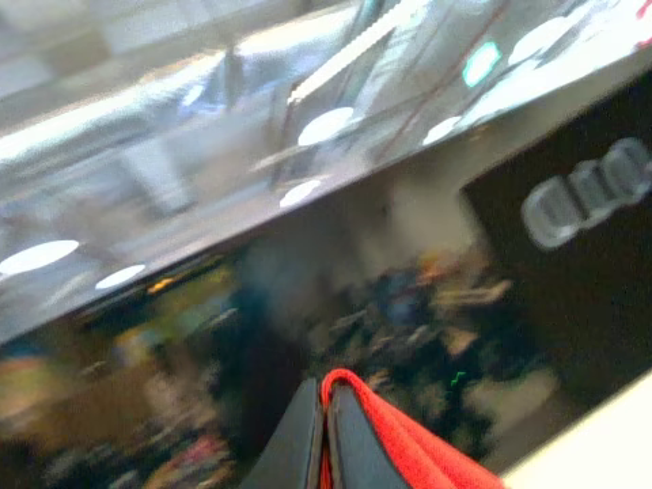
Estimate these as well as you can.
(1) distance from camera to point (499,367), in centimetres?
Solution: Roughly 58.6 centimetres.
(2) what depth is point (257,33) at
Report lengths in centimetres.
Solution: Point (257,33) sits about 62.7 centimetres away.
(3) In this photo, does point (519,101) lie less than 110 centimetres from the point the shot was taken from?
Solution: Yes.
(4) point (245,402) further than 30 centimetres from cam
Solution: Yes.
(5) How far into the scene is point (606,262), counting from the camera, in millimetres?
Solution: Point (606,262) sits about 629 millimetres away.
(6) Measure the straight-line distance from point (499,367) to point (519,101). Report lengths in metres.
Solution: Straight line: 0.390 metres.
